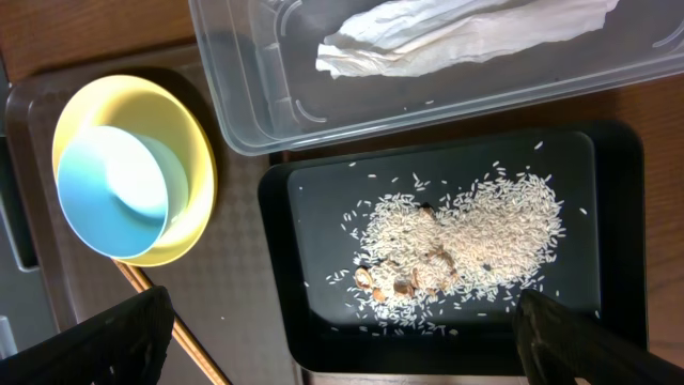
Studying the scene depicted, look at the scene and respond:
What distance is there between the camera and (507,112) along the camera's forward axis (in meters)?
0.27

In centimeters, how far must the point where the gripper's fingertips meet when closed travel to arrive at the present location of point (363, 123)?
21.3

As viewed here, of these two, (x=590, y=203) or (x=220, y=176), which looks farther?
(x=220, y=176)

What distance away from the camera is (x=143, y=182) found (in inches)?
13.85

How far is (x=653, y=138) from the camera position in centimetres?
24.9

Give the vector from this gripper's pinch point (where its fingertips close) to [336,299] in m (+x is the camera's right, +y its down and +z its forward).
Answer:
(-0.002, 0.069, 0.235)

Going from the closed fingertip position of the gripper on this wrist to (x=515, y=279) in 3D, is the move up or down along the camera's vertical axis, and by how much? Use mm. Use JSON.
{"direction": "down", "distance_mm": 39}

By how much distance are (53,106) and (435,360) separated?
457 mm

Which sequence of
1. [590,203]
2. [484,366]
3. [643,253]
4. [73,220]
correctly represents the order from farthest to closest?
[73,220], [484,366], [590,203], [643,253]

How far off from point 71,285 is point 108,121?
20.6 centimetres

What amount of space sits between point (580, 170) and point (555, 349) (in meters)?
0.23

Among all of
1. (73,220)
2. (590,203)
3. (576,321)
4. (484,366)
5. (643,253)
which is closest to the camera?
(576,321)

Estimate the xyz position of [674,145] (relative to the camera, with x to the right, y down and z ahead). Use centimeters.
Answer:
(24.2, -3.2, 24.7)

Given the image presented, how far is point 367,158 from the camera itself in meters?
0.30

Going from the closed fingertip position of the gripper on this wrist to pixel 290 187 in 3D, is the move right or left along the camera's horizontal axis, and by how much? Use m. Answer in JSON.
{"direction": "left", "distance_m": 0.044}

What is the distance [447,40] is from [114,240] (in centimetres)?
34.5

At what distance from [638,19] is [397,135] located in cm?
18.0

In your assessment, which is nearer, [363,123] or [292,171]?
[363,123]

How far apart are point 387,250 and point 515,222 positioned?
0.351ft

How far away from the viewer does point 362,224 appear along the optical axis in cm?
30.9

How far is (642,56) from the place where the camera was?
239mm

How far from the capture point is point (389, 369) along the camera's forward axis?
30.2 centimetres

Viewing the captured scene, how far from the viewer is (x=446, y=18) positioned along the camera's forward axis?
24.4cm

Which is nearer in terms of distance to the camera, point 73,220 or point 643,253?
point 643,253

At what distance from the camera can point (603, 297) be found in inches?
10.83

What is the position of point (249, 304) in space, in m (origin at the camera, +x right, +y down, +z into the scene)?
(-0.091, 0.115, 0.352)

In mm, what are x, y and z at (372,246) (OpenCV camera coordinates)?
(30, 49, 310)
